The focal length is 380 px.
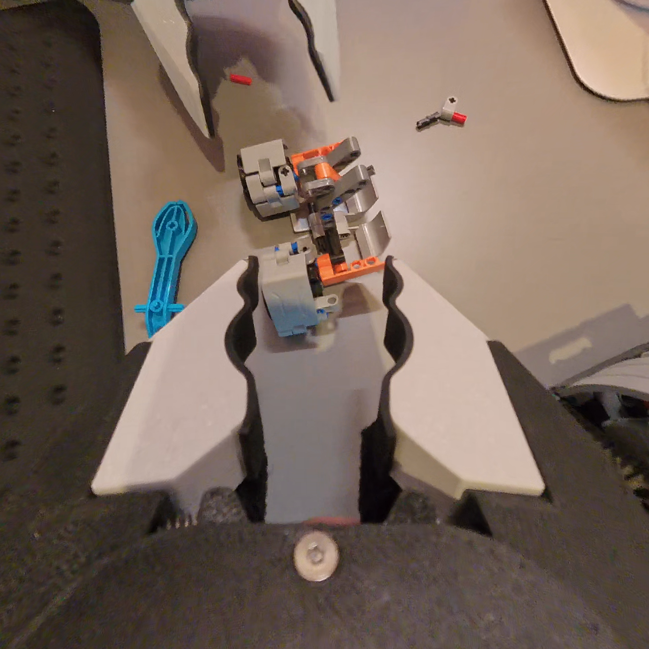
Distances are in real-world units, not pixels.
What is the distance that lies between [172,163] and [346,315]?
16.1 cm

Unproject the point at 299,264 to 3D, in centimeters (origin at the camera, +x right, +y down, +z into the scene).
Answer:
(-1.3, -3.1, 18.6)

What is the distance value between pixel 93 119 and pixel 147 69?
6.1 cm

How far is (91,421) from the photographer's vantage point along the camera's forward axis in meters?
0.073

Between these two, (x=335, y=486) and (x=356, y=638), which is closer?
(x=356, y=638)

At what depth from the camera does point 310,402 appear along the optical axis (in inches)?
8.35

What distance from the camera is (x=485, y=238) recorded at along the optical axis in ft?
0.759

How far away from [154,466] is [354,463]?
153 millimetres

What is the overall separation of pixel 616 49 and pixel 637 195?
11.9 cm

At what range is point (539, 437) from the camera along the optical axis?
0.236 ft

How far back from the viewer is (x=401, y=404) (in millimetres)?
77

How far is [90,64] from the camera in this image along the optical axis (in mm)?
261

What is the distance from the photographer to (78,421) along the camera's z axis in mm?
73

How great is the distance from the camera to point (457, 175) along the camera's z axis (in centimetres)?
24.3

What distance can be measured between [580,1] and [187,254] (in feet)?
1.140

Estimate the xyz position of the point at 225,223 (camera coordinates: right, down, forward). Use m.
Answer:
(-0.065, -0.067, 0.239)

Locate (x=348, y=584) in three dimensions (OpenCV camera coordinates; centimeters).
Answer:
(0.3, 3.2, 5.0)

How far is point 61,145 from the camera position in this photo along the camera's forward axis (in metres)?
0.234
